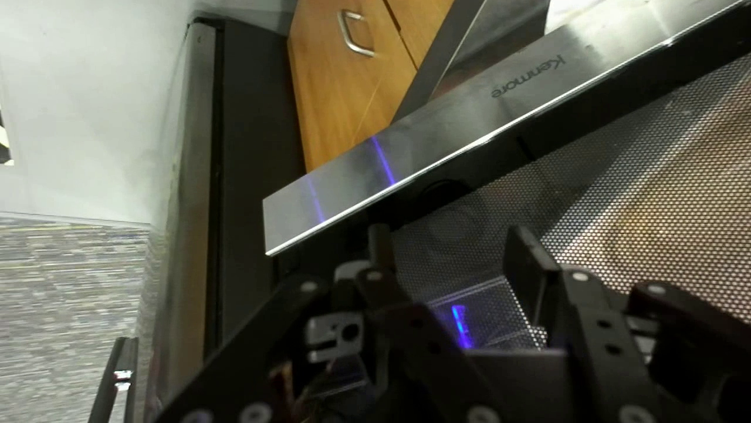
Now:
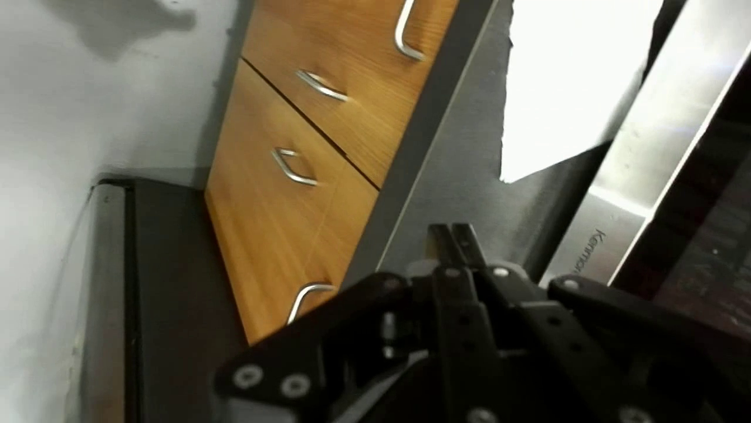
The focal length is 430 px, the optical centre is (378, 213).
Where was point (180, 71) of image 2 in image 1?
out of view
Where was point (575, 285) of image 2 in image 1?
on the gripper
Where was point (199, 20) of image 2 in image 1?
out of view
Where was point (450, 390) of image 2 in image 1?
on the gripper
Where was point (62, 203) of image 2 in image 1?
[164, 37]
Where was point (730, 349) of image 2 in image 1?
on the gripper
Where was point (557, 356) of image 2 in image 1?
on the gripper
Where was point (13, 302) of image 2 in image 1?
[134, 122]
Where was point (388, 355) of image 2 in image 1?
on the gripper
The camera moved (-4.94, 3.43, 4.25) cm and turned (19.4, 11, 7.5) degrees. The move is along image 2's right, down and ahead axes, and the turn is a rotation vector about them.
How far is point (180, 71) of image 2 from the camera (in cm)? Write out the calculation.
Same point in image 1: out of view, so can't triangulate
Depth by eye ~ 110.6 cm
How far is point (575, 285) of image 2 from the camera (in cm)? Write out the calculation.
Same point in image 1: it moves with the camera, so can't triangulate
Depth by eye ~ 12.0 cm
